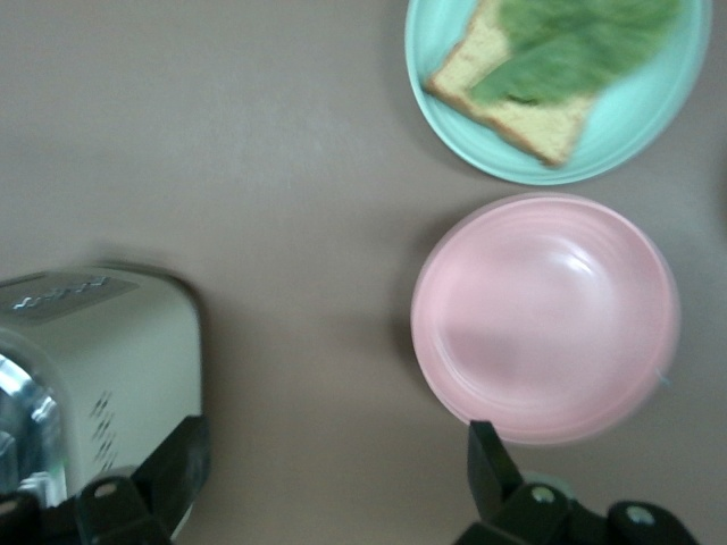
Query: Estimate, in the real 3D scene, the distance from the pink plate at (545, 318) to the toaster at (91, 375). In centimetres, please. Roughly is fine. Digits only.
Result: 33
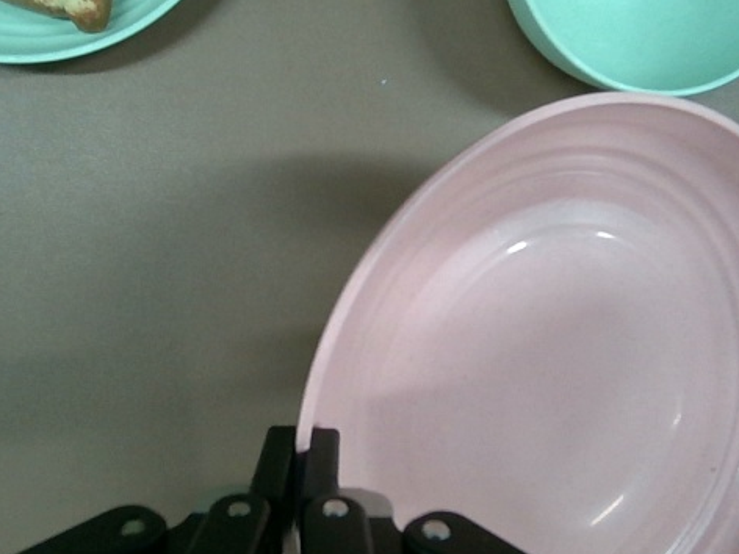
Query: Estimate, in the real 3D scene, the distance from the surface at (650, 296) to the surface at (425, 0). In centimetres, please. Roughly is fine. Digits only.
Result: 17
